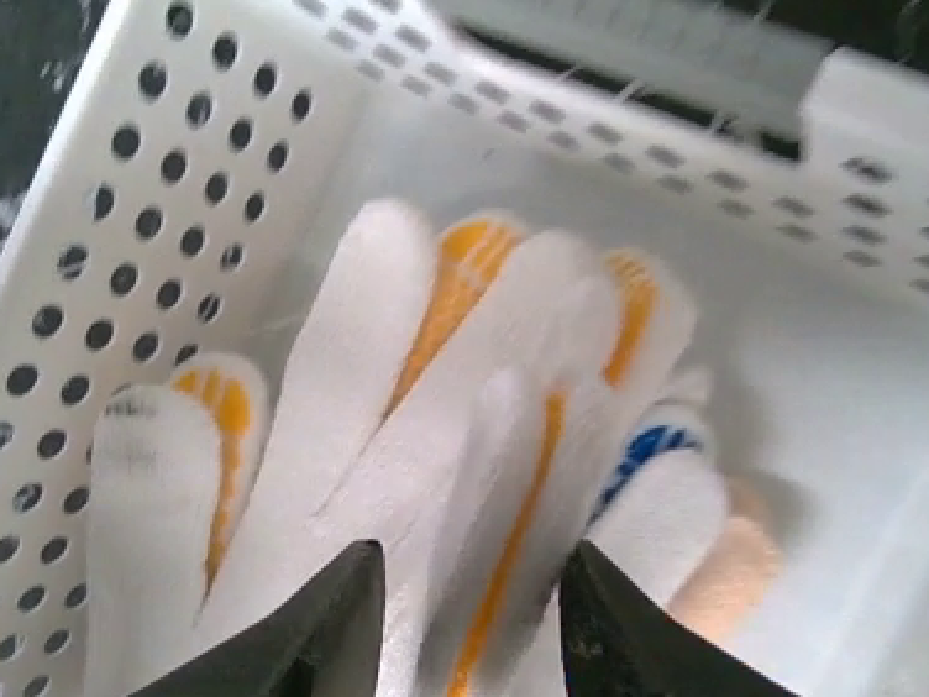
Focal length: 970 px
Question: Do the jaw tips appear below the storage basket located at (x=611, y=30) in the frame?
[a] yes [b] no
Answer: [a]

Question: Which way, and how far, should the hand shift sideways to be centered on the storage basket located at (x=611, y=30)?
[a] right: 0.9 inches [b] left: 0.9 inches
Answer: [a]

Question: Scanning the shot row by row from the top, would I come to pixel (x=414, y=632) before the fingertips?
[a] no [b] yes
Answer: [a]

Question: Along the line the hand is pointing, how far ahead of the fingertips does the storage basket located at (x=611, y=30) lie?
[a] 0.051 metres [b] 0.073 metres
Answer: [b]

